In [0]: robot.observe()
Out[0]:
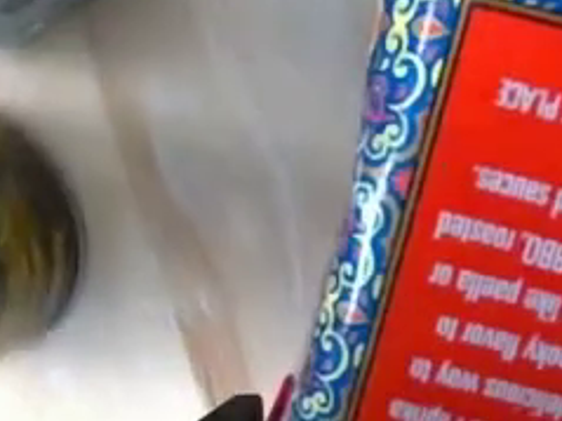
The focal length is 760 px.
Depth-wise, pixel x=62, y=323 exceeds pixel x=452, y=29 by nine centimetres.
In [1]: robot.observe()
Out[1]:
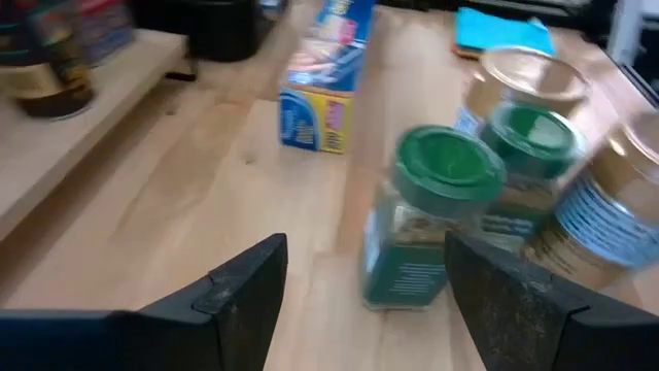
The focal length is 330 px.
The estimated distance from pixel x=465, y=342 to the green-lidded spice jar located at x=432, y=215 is eleven centimetres.
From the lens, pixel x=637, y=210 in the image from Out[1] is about fifteen centimetres away.
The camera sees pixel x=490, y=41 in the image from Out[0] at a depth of six centimetres.
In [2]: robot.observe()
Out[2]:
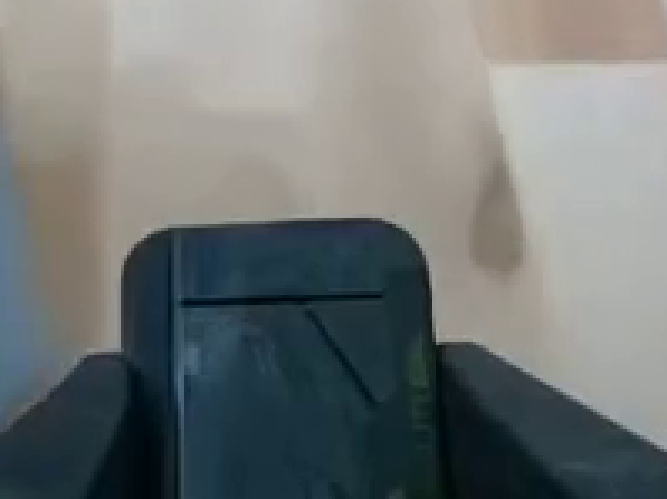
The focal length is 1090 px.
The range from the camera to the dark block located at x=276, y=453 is nine centimetres.
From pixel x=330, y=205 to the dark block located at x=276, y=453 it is fifteen centimetres.
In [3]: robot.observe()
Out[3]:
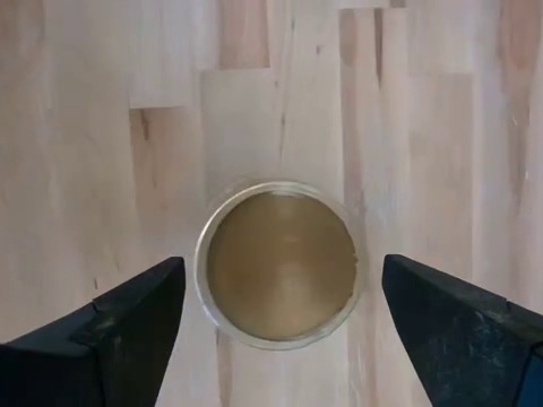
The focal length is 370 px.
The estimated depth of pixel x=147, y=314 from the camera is eight centimetres.
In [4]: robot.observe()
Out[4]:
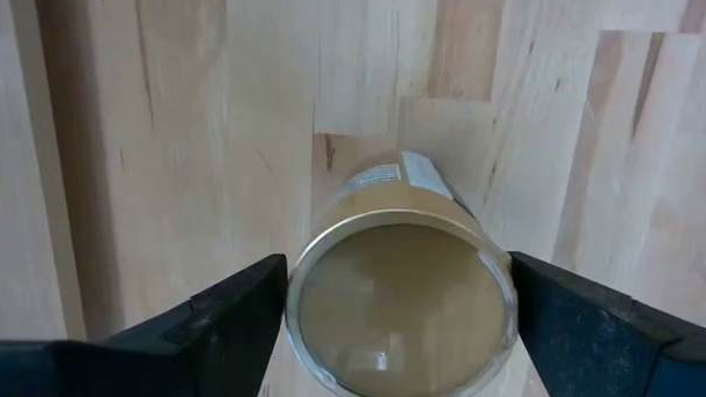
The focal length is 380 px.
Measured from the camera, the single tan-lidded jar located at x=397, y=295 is nine centimetres away.
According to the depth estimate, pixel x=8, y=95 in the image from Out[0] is fifteen centimetres from the camera.
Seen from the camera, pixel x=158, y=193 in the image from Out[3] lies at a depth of twenty-two centimetres.
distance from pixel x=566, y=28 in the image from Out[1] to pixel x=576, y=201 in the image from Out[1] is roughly fifty-three centimetres
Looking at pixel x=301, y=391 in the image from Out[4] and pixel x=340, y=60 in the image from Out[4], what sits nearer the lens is pixel x=340, y=60 in the image from Out[4].
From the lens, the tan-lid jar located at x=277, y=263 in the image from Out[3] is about twelve centimetres away.
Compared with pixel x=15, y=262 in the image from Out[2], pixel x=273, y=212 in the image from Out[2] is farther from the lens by seven centimetres.
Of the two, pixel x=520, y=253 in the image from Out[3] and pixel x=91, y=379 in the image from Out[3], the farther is pixel x=520, y=253 in the image from Out[3].
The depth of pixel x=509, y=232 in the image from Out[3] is twenty-six centimetres.
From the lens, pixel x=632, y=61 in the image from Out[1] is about forty-seven centimetres away.
